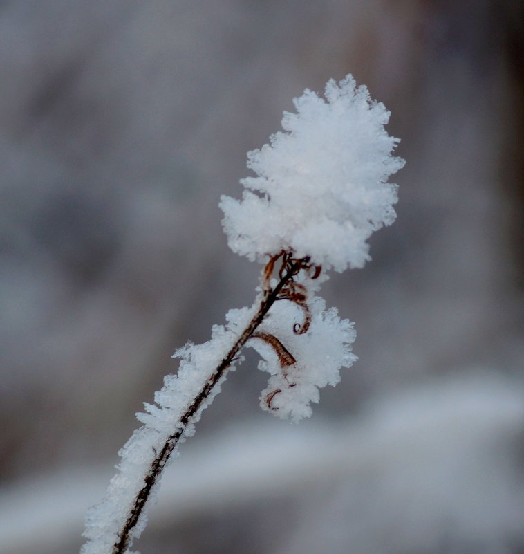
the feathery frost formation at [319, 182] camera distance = 10.7 cm
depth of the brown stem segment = 10.5 cm
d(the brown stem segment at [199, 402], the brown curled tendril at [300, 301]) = 2.0 cm
